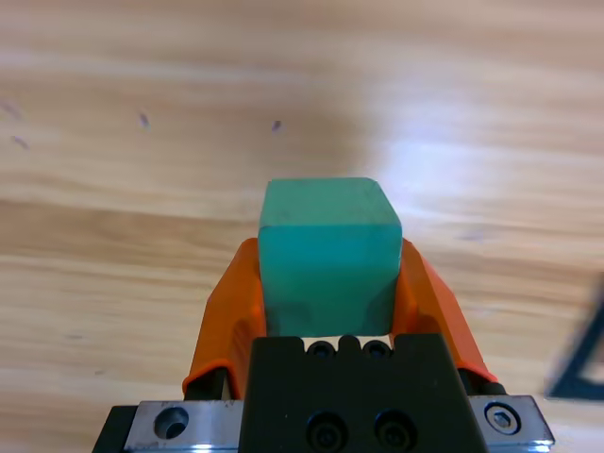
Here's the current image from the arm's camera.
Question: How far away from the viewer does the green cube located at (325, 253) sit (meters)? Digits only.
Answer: 0.107

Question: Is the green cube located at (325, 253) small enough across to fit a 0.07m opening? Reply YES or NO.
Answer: YES

